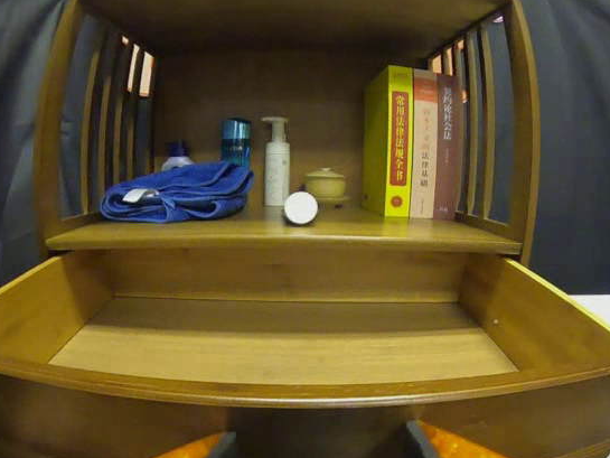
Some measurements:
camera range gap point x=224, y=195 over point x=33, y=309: 8.2 inches
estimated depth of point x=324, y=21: 23.1 inches
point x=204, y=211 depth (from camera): 19.8 inches
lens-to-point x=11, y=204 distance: 35.9 inches
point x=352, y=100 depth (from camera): 29.9 inches
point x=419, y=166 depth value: 23.2 inches
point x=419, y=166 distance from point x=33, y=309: 23.5 inches
